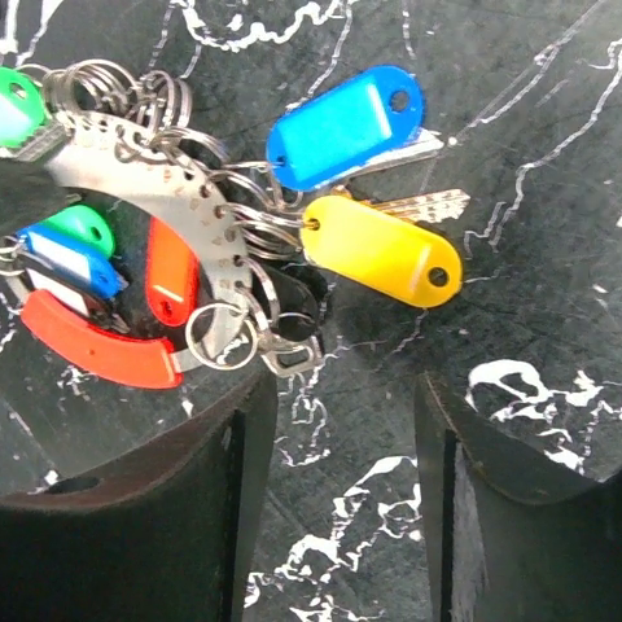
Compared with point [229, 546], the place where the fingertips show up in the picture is higher.
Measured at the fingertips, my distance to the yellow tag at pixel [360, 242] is 4.0 cm.
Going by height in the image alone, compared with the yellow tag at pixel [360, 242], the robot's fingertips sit lower.
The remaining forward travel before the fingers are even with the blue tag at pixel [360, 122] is 5.3 cm.
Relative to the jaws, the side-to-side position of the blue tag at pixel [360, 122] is 0.6 cm to the right.
